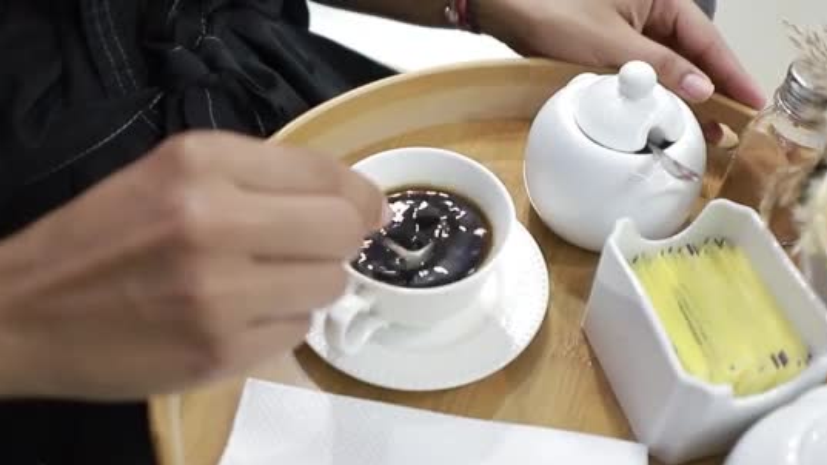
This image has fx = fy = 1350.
Q1. The white saucer at column 458, row 334 is how far from the camera, in m? No need to be exact.
A1. 0.69 m

Q2. Camera distance of the white coffee cup at column 419, row 302, in m? No need to be exact.
A2. 0.66 m

Q3. Pick the nearer of point column 185, row 373 and point column 424, row 348.
A3. point column 185, row 373

